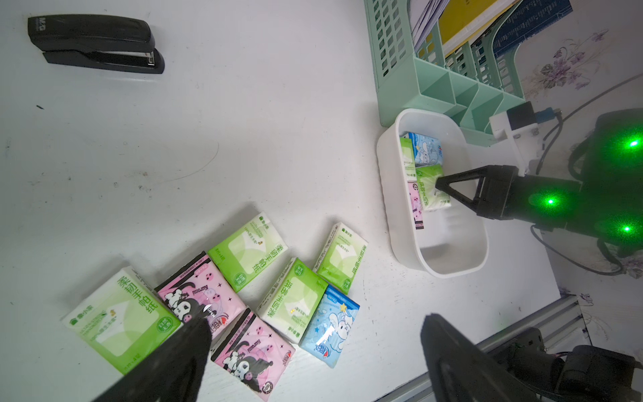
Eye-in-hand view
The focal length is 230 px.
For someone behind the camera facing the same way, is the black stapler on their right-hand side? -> no
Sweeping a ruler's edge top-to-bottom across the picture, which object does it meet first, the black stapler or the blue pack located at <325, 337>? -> the black stapler
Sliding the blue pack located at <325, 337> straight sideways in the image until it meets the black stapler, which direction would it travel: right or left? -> left
